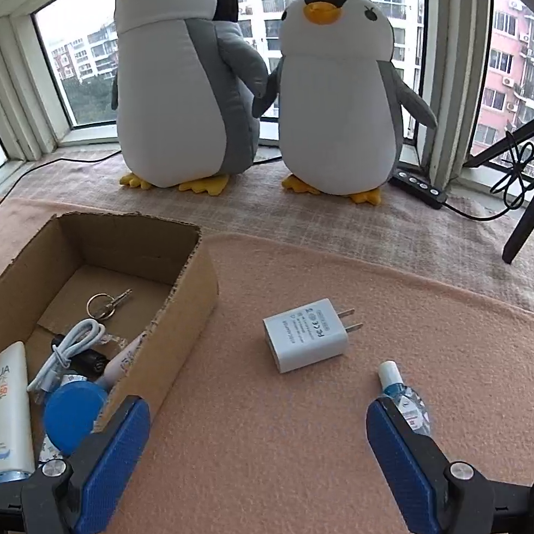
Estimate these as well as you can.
Prompt: Would a 7 cm slot accommodate the white charger located at (306, 334) widthwise? Yes or no?
Response: yes

Prompt: Range to the small sanitizer bottle located at (402, 396)? A rough figure will do. Answer in a sentence.
Response: Seen from the camera, the small sanitizer bottle located at (402, 396) lies at a depth of 18 cm.

